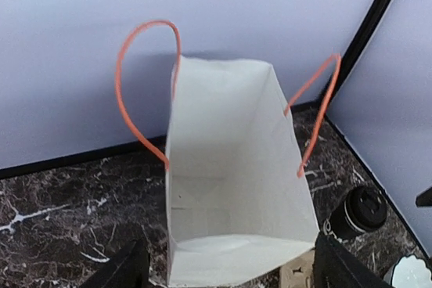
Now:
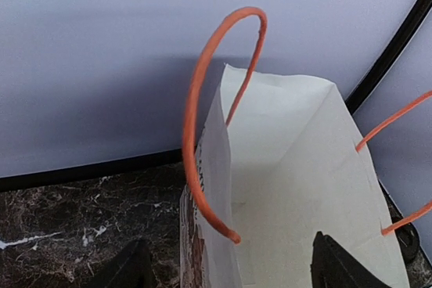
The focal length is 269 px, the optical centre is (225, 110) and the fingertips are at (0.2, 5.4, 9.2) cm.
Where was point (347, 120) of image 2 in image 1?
[279, 91]
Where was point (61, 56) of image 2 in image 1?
[62, 60]
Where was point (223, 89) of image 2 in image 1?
[180, 75]
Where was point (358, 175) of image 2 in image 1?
[285, 134]
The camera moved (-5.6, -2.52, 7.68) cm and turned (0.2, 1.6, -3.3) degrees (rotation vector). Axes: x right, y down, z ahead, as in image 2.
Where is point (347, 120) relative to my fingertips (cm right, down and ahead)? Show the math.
In image 1: (279, 91)
Lens distortion: too large to triangulate
Estimated depth ≈ 21.9 cm
Right of the camera ≈ 10.8 cm
Down from the camera ≈ 0.8 cm
Offset = (right, down, depth) − fingertips = (10.8, 0.8, 21.9) − (0.2, 5.4, 9.2) = (10.6, -4.6, 12.7) cm
Between the fingers? no
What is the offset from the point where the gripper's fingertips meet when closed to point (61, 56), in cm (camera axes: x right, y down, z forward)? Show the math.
In image 1: (62, 60)
Lens distortion: too large to triangulate
Estimated depth ≈ 24.7 cm
Right of the camera ≈ -17.5 cm
Down from the camera ≈ -5.8 cm
Offset = (right, down, depth) − fingertips = (-17.5, -5.8, 24.7) − (0.2, 5.4, 9.2) = (-17.7, -11.2, 15.5) cm
Between the fingers? no
